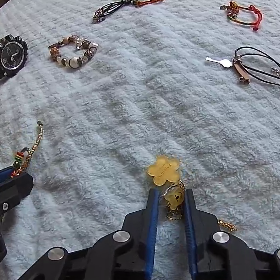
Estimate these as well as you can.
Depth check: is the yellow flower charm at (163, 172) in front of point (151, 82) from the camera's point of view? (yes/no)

Yes

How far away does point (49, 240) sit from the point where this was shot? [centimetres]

It's 11.6 centimetres away.

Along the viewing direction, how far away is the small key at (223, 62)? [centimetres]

Roughly 17.2 centimetres from the viewpoint.

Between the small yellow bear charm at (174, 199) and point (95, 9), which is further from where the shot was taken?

Point (95, 9), I'd say.

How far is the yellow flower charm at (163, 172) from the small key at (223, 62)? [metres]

My estimate is 0.119 metres.

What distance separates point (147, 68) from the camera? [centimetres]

Approximately 17.9 centimetres.

